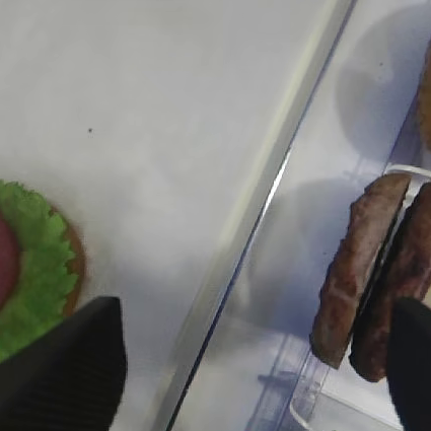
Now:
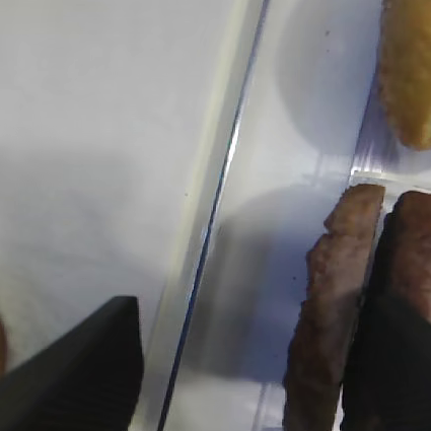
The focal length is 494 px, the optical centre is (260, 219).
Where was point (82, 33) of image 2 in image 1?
[189, 39]
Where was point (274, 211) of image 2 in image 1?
[317, 197]
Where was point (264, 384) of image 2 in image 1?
[286, 335]
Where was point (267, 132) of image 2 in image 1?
[321, 134]
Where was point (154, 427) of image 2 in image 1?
[192, 356]
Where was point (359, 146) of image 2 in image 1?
[392, 156]
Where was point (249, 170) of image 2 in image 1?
[302, 162]
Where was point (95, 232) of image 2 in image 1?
[172, 193]
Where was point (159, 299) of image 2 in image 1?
[214, 253]
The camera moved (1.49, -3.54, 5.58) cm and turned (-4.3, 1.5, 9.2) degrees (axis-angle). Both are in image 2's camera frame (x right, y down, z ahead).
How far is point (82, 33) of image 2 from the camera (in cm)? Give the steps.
Match in image 1: (189, 39)
Lens distortion: small
With the camera's turn undone = (189, 39) rotated by (4.3, -1.5, -9.2) degrees = (142, 10)
Parallax in x = 142 − 82 = 60 px
Pixels from centre = 142 − 260 = -118 px
Depth = (focal length × move right − pixels from centre × move ahead) / parallax = (494 × 1.49 − (-118) × 5.58) / 60 = (736.06 − (-658.44)) / 60 = 1394.5 / 60 = 23.2 cm
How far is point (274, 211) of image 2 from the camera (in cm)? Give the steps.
Match in image 1: (317, 197)
Lens distortion: small
With the camera's turn undone = (317, 197) rotated by (4.3, -1.5, -9.2) degrees = (297, 152)
Parallax in y = 152 − 211 = -59 px
Pixels from centre = 152 − 219 = -67 px
Depth = (focal length × move down − pixels from centre × move ahead) / parallax = (494 × (-3.54) − (-67) × 5.58) / (-59) = (-1748.76 − (-373.86)) / (-59) = -1374.9 / (-59) = 23.3 cm
